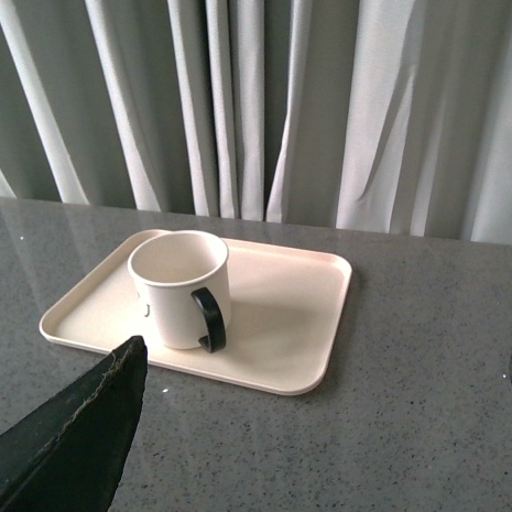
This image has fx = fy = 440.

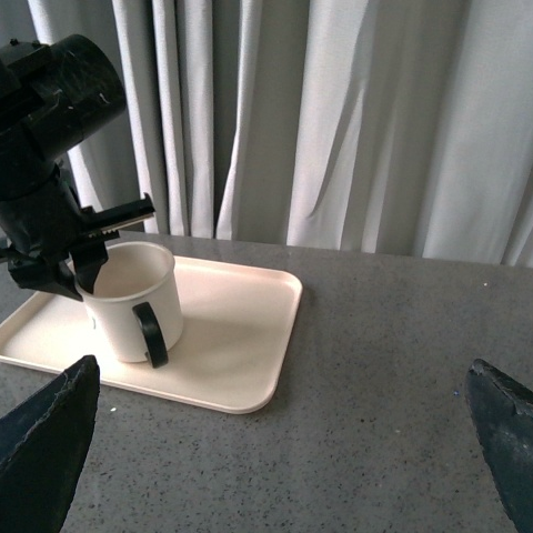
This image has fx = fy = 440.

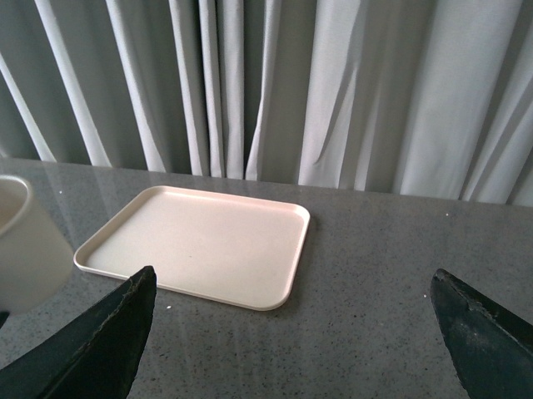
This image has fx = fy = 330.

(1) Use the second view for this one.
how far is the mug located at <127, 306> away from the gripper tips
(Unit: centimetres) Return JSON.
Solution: {"estimate_cm": 29.8}
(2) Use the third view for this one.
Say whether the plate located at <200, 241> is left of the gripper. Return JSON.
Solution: {"estimate": true}
